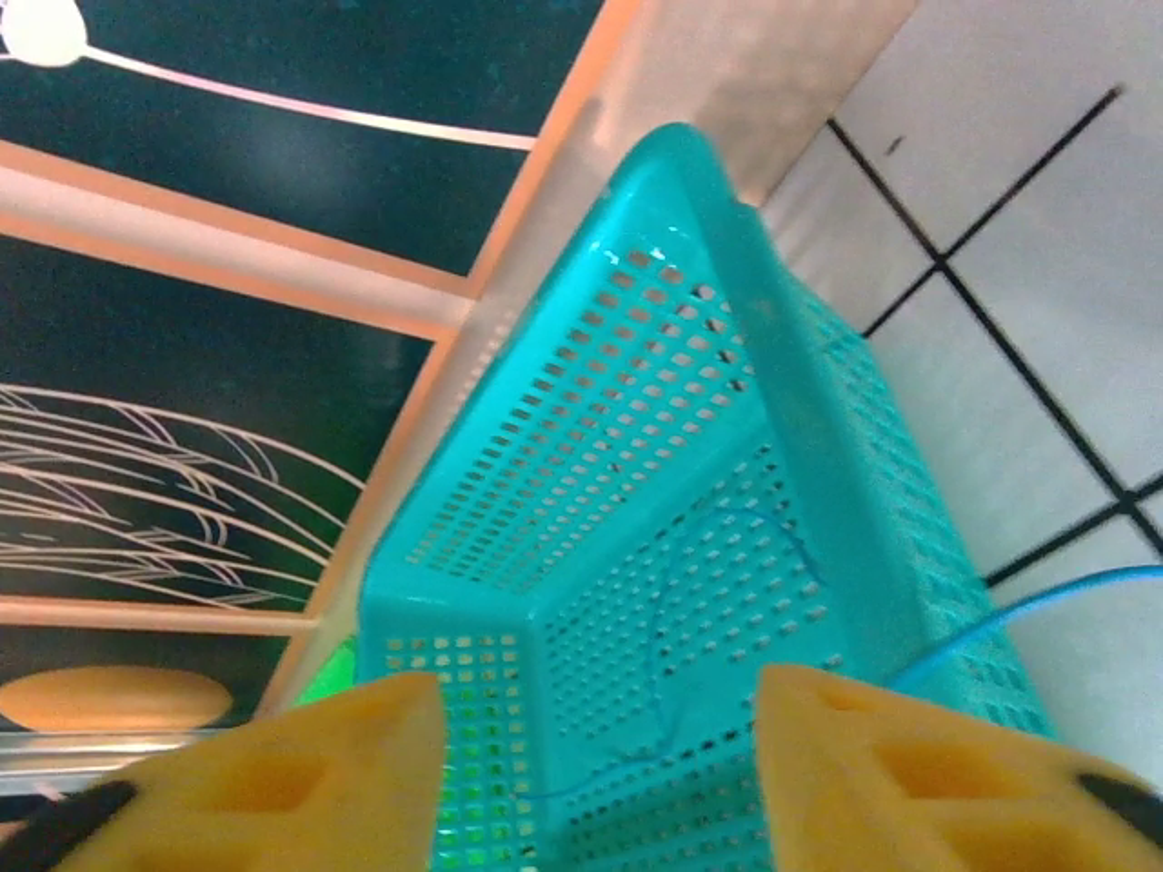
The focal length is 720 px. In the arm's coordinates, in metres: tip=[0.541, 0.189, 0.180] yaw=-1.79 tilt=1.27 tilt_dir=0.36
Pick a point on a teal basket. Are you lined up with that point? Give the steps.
Teal basket: at (676, 498)
Where the gripper would land if lowered straight down: right of the picture
Error right in the picture ~ -0.173 m
Error up in the picture ~ 0.120 m
Picture right, in the arm's axes = (cos(yaw), sin(yaw)) = (cos(-1.79), sin(-1.79)) = (-0.217, -0.976)
Picture up, in the arm's axes = (-sin(yaw), cos(yaw)) = (0.976, -0.217)
Move = error right * picture right + error up * picture up = -0.173 * (-0.217, -0.976) + 0.120 * (0.976, -0.217) = (0.155, 0.143) m
Goal = tip + move = (0.541, 0.189) + (0.155, 0.143) = (0.696, 0.332) m
Length of the move = sqrt(0.155**2 + 0.143**2) = 0.211 m
Lined up (within 0.02 m)? 0.211 >= 0.02, so no
